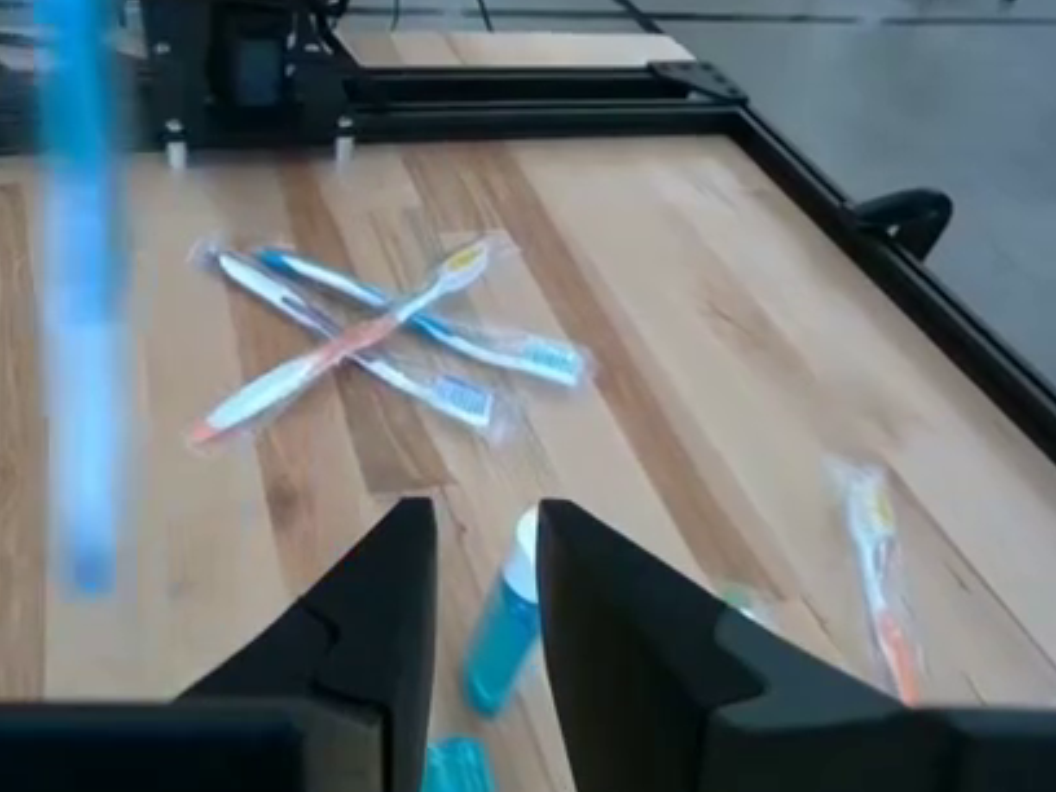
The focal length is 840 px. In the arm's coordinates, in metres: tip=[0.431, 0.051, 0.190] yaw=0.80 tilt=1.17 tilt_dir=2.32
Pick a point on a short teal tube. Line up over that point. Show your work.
Short teal tube: at (498, 632)
Going straight down, the gripper lands: below the picture
Error right in the picture: about 0.036 m
Error up in the picture: about 0.078 m
Picture right, in the arm's axes = (cos(yaw), sin(yaw)) = (cos(0.80), sin(0.80)) = (0.697, 0.717)
Picture up, in the arm's axes = (-sin(yaw), cos(yaw)) = (-0.717, 0.697)
Move = error right * picture right + error up * picture up = 0.036 * (0.697, 0.717) + 0.078 * (-0.717, 0.697) = (-0.031, 0.080) m
Target = tip + move = (0.431, 0.051) + (-0.031, 0.080) = (0.400, 0.131) m
Length of the move = sqrt((-0.031)^2 + 0.080^2) = 0.086 m
Lined up to begin with (within 0.02 m)? 0.086 >= 0.02, so no
